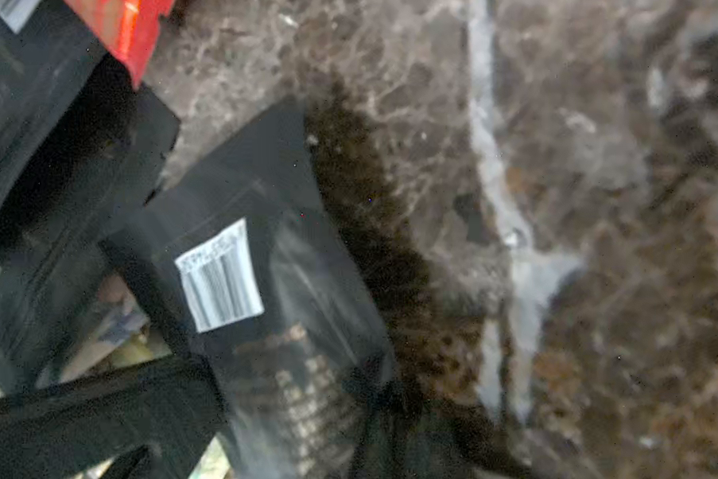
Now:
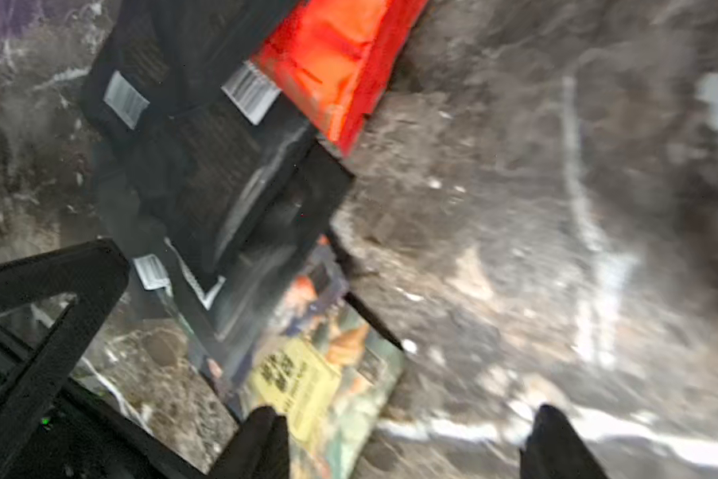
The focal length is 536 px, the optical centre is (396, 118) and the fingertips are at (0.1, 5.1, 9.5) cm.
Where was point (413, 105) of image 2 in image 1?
[243, 5]
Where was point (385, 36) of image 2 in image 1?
out of view
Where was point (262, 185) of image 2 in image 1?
[32, 127]
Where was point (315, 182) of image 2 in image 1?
[132, 127]
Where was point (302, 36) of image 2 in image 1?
out of view
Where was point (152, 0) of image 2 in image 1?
out of view
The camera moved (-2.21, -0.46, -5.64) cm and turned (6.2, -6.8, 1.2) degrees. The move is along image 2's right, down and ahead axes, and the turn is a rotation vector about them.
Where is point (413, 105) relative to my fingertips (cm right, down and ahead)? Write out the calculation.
In image 1: (243, 5)
Lens distortion: small
With the camera's turn undone = (243, 5) rotated by (-6.2, 6.8, -1.2) degrees = (310, 69)
Parallax in x = 310 - 413 = -103 px
Pixels from centre = 310 - 396 = -86 px
Depth = (focal length · move right - pixels from centre · move ahead) / parallax = (536 · (-2.21) - (-86) · (-5.64)) / (-103) = (-1184.56 - 485.04) / (-103) = -1669.6 / (-103) = 16.2 cm
Right of the camera = (x - centre x) · depth / focal length = (413 - 396) · 16.2 / 536 = 0.5 cm
Down from the camera = (y - centre y) · depth / focal length = (105 - 118) · 16.2 / 536 = -0.4 cm
Offset = (right, down, depth) - fingertips = (0.5, -0.4, 16.2) - (0.1, 5.1, 9.5) = (0.4, -5.5, 6.7) cm
Between the fingers? no
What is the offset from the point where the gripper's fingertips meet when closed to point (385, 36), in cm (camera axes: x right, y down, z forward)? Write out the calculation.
In image 1: out of view, so can't triangulate
Depth ≈ 15.4 cm
Right of the camera ≈ -0.3 cm
Down from the camera ≈ -2.2 cm
Offset = (right, down, depth) - fingertips = (-0.3, -2.2, 15.4) - (0.1, 5.1, 9.5) = (-0.4, -7.3, 5.9) cm
Between the fingers? no
